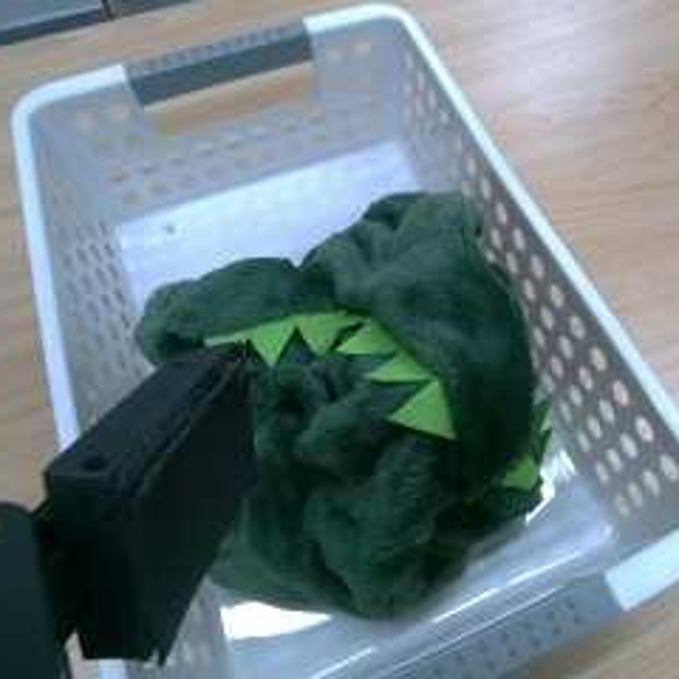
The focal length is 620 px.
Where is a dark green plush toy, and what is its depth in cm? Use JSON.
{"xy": [383, 326], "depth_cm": 18.1}
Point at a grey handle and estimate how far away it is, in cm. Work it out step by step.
Pixel: (165, 77)
Endpoints: (130, 86), (308, 39)
Span in the image = √((308 − 130)² + (86 − 39)²) = 184 px
True span ≈ 7.8 cm
Depth = focal length × true span ÷ span in the image = 620 × 7.8 ÷ 184 = 26.3 cm
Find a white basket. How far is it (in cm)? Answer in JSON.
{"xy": [151, 207], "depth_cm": 30.6}
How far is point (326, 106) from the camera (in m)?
0.30
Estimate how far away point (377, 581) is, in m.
0.17
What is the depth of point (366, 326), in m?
0.19
